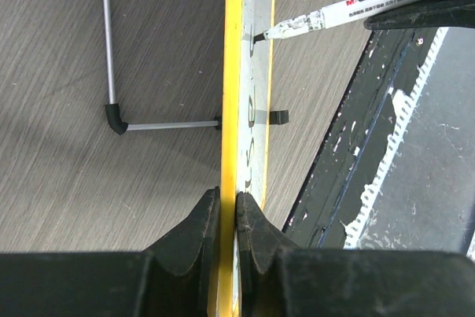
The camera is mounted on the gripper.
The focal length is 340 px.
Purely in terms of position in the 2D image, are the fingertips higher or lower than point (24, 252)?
higher

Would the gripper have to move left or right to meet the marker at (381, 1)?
right

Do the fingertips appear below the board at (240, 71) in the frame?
yes

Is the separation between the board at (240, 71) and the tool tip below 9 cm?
yes

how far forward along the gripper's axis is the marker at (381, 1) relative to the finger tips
7 cm

